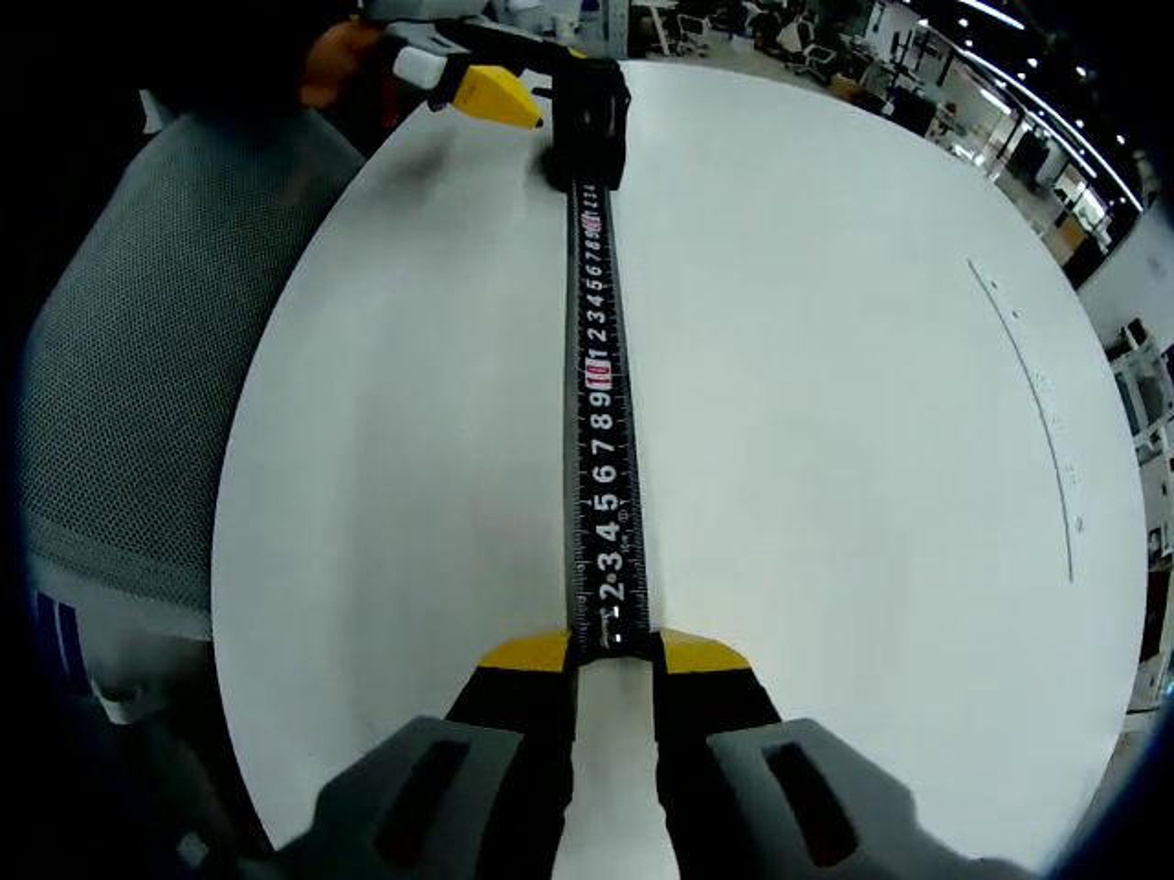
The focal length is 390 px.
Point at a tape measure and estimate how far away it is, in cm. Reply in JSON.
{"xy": [606, 530], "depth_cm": 12.3}
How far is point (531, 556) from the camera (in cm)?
13.7
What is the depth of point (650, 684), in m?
0.120
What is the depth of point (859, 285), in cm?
18.5
